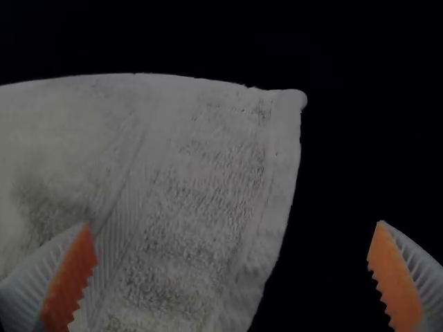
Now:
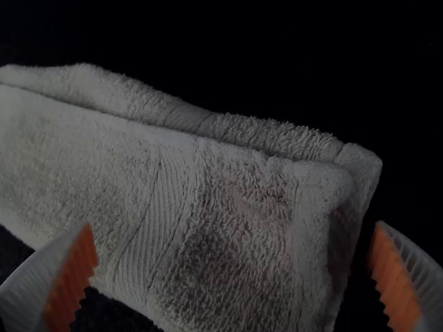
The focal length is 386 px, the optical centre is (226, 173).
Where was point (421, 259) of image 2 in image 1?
on the gripper
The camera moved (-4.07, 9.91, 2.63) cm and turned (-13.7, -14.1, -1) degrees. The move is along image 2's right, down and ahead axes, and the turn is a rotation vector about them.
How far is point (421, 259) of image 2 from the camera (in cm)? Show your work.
Match in image 1: it moves with the camera, so can't triangulate
Estimated depth ≈ 9.7 cm
